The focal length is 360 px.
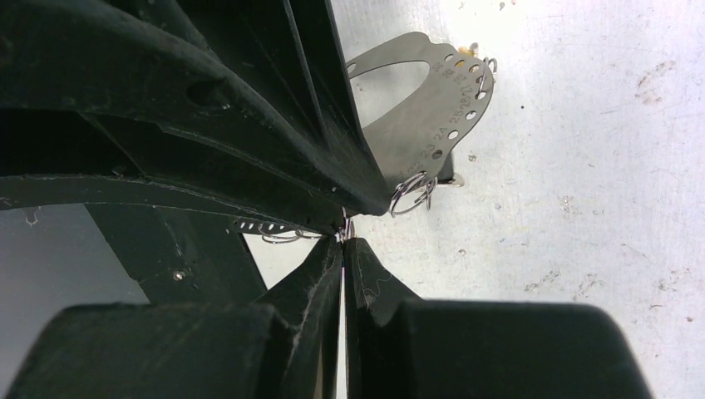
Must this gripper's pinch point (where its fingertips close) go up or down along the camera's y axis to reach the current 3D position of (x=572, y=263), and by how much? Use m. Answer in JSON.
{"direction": "down", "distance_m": 0.032}

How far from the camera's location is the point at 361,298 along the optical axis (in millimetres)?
82

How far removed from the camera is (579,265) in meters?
0.274

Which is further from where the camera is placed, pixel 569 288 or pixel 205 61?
pixel 569 288

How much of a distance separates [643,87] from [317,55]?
21.4 cm

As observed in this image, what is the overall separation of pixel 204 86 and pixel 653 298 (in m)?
0.351

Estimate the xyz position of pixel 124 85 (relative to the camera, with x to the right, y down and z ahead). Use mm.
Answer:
(-36, -18, 57)

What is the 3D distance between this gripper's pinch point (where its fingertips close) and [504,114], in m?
0.153

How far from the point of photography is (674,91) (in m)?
0.214

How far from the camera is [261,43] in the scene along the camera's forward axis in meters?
0.097

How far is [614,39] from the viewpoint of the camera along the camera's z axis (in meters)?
0.207

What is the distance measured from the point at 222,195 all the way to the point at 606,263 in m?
0.290

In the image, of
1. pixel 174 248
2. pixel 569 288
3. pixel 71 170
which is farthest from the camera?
pixel 174 248

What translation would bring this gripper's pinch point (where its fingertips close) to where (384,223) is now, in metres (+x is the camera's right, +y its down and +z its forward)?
(0.030, 0.001, 0.134)

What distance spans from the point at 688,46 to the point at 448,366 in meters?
0.272

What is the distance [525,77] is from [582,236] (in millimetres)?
127

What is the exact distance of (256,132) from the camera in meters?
0.081

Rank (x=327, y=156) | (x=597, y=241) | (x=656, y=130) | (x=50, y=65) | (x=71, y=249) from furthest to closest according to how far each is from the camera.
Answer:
(x=71, y=249) → (x=597, y=241) → (x=656, y=130) → (x=327, y=156) → (x=50, y=65)

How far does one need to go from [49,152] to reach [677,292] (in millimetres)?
376

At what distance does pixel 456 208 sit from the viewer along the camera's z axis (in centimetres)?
26.9

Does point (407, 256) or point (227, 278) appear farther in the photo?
point (227, 278)

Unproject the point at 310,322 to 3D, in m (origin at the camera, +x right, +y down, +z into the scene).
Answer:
(-0.007, 0.023, 0.066)

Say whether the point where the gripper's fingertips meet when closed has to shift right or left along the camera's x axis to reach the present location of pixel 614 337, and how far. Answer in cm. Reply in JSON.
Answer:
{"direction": "right", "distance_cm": 2.7}

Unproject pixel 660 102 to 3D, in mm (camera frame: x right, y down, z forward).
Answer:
(190, -59, 218)

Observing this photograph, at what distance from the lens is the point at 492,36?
0.708ft

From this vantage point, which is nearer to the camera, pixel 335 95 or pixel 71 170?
pixel 71 170

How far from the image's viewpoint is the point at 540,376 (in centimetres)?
3.0
